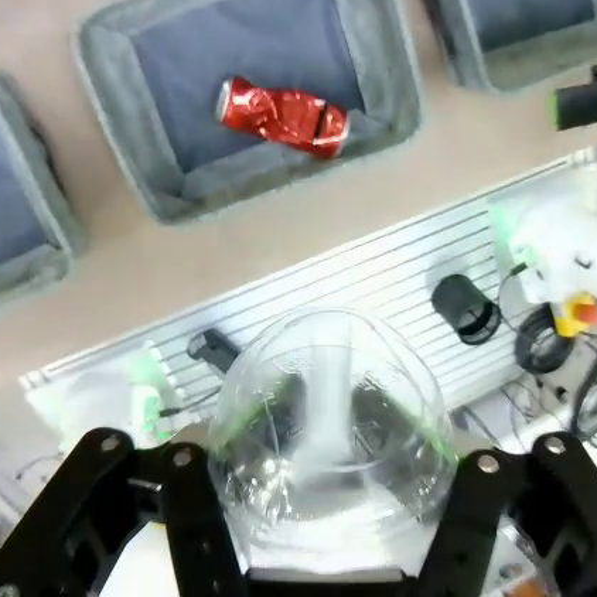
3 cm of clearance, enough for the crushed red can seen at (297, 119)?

No.

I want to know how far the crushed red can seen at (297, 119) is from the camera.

47.9 cm.

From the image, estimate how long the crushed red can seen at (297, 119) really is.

12.9 cm.

